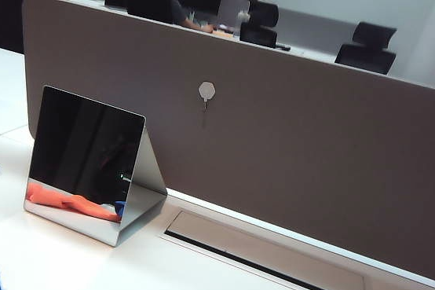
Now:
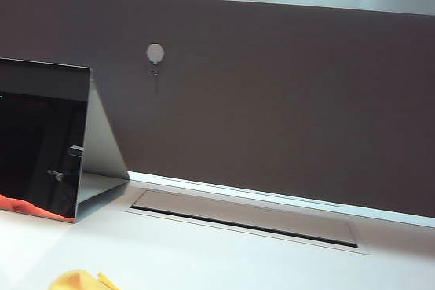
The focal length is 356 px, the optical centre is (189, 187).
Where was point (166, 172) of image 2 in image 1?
[201, 195]
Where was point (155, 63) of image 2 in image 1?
[205, 100]
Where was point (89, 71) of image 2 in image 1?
[143, 118]
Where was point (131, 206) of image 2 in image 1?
[166, 231]
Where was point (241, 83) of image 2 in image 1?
[284, 132]
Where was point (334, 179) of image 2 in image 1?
[359, 233]
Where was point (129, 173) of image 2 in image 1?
[167, 189]
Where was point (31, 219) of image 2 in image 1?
[79, 237]
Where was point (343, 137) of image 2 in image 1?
[375, 198]
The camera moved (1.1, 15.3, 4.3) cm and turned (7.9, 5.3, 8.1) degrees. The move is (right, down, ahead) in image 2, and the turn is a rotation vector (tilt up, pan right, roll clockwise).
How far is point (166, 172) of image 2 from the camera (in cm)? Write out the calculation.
In image 1: (201, 195)
Lens distortion: small
Without the rotation = (201, 195) rotated by (-7.9, -5.3, -8.1) degrees = (173, 245)
Parallax in y = 245 − 172 = 73 px
Pixels from centre = 245 − 187 = 58 px
Depth = (focal length × move down − pixels from centre × move ahead) / parallax = (356 × 15.3 − 58 × 4.3) / 73 = (5446.8 − 249.4) / 73 = 5197.4 / 73 = 71.2 cm
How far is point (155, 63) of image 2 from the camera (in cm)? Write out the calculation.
In image 1: (205, 100)
Lens distortion: small
Without the rotation = (205, 100) rotated by (-7.9, -5.3, -8.1) degrees = (163, 151)
Parallax in y = 151 − 63 = 88 px
Pixels from centre = 151 − 187 = -36 px
Depth = (focal length × move down − pixels from centre × move ahead) / parallax = (356 × 15.3 − (-36) × 4.3) / 88 = (5446.8 − (-154.8)) / 88 = 5601.6 / 88 = 63.7 cm
